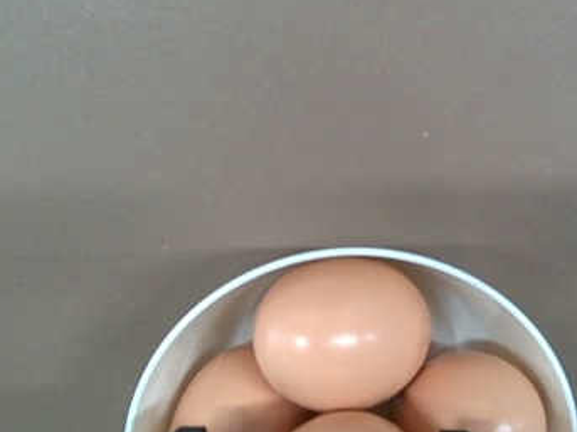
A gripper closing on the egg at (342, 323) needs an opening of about four centimetres.
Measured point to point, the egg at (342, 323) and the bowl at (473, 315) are four centimetres apart.
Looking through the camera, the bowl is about eighteen centimetres away.
